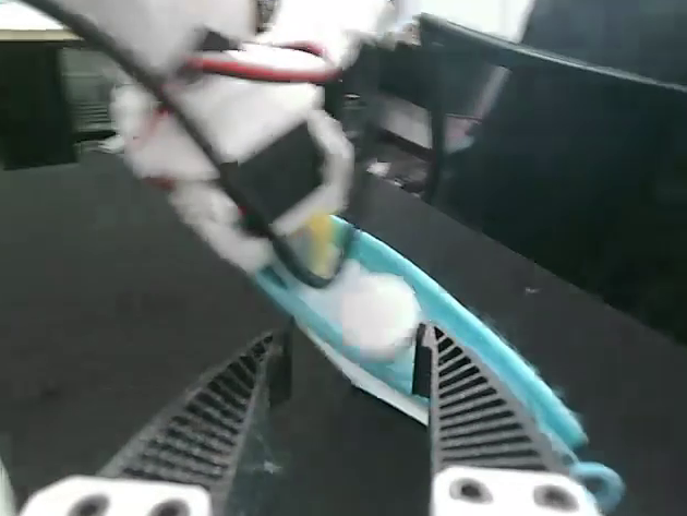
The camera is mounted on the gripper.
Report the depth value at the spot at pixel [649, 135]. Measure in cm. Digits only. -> 58.3
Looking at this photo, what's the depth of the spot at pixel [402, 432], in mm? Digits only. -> 308
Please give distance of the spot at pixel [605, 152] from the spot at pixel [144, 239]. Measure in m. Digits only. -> 0.542
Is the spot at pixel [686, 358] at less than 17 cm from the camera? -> no
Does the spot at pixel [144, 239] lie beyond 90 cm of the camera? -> no
